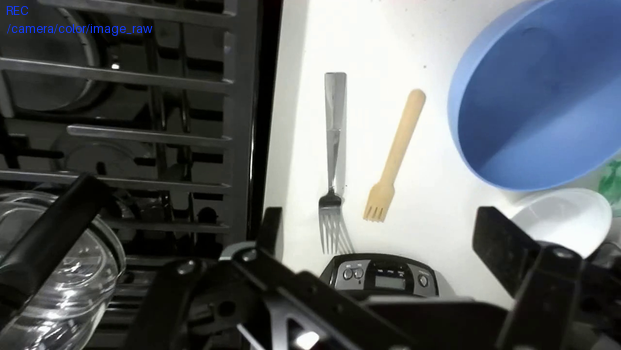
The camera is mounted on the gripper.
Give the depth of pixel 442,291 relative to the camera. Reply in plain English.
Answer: The z-distance from the camera to pixel 442,291 is 482 millimetres.
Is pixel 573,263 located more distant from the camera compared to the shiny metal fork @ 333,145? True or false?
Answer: false
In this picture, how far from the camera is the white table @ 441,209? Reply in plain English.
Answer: The depth at the white table @ 441,209 is 424 millimetres.
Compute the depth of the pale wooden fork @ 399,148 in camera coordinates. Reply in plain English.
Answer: The picture puts the pale wooden fork @ 399,148 at a depth of 376 millimetres.
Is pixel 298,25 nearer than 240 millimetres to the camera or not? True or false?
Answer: false
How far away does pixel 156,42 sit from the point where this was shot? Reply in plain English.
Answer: The distance from the camera to pixel 156,42 is 303 millimetres.
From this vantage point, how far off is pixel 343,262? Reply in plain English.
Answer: The range from the camera to pixel 343,262 is 431 millimetres.
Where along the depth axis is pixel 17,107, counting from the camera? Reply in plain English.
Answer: Seen from the camera, pixel 17,107 lies at a depth of 310 millimetres.
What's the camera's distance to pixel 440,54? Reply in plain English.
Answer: Along the camera's viewing axis, pixel 440,54 is 326 millimetres out.
